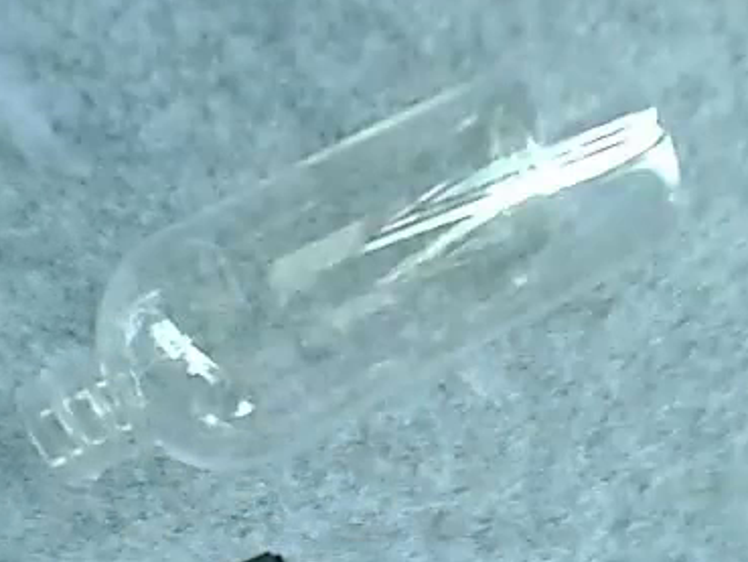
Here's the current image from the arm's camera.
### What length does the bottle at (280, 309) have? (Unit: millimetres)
It's about 137 millimetres long.

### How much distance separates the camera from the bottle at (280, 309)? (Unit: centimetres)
I'd say 17.2 centimetres.

